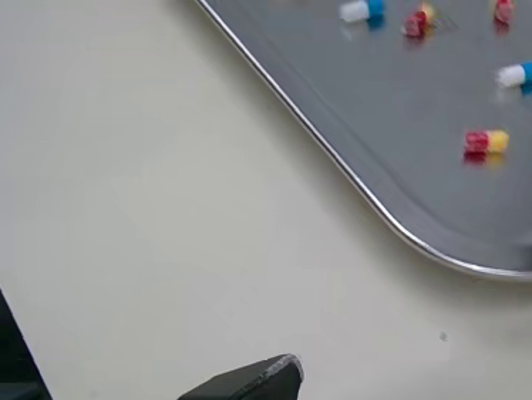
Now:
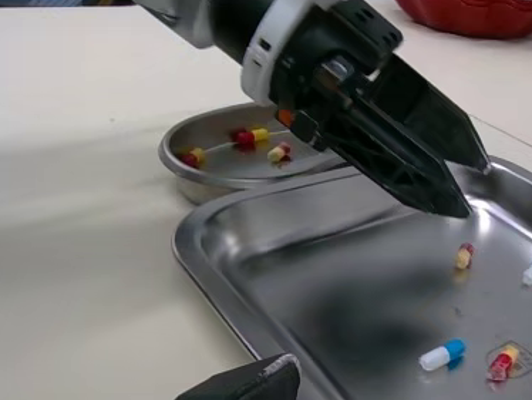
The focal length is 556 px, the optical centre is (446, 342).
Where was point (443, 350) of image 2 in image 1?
[362, 4]
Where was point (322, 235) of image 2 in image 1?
out of view
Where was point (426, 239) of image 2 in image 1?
out of view
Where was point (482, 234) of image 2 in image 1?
out of view
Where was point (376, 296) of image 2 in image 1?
out of view
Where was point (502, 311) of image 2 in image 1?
out of view
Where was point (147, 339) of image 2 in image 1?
out of view
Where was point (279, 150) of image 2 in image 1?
out of view
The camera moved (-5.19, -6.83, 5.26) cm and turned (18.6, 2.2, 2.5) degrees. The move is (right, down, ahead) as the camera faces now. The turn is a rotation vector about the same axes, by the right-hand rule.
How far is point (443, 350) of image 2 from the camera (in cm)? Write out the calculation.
Match in image 1: (362, 4)
Lens distortion: too large to triangulate
Estimated depth ≈ 23.5 cm
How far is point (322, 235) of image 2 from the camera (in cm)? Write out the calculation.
Match in image 1: out of view, so can't triangulate
Estimated depth ≈ 30.0 cm
